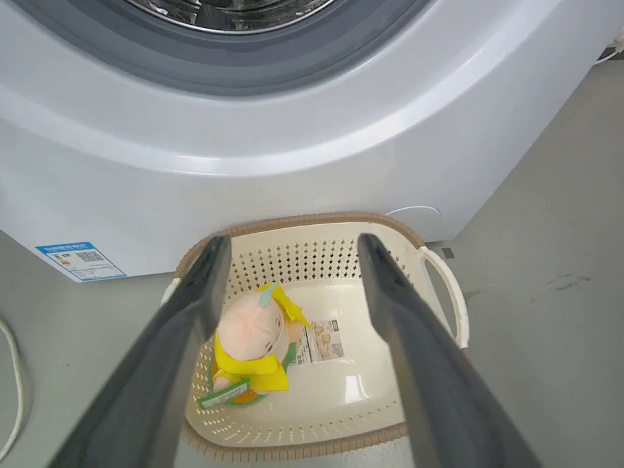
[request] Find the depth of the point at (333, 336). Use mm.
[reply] 469
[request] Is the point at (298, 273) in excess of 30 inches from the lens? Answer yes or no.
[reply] no
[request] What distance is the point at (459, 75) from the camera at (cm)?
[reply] 27.4
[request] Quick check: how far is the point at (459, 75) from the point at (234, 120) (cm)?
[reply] 20.4
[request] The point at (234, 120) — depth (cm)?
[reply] 29.1
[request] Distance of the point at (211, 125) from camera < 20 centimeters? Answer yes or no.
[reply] no
